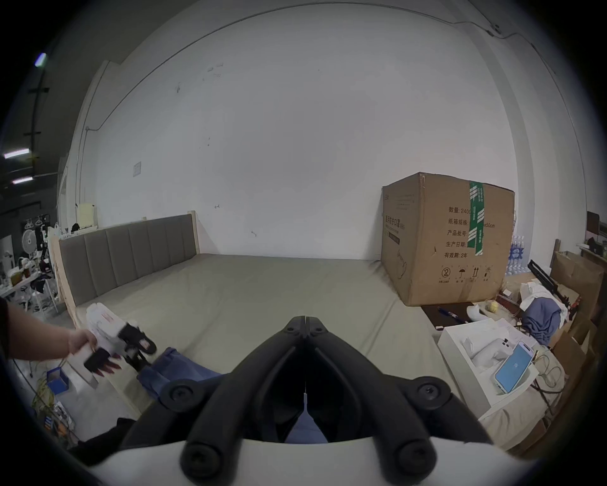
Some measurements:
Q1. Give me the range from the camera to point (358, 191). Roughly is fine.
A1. Around 112cm.

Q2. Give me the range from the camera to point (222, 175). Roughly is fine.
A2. Around 128cm.

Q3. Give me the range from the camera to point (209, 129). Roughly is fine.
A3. Around 122cm.

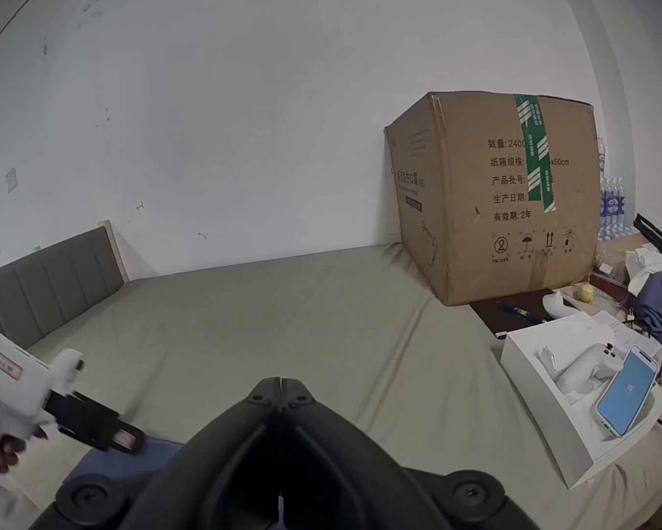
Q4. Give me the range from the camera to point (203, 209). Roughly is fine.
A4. Around 120cm.

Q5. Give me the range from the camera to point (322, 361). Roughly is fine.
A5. Around 52cm.

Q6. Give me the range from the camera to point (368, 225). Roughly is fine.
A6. Around 122cm.

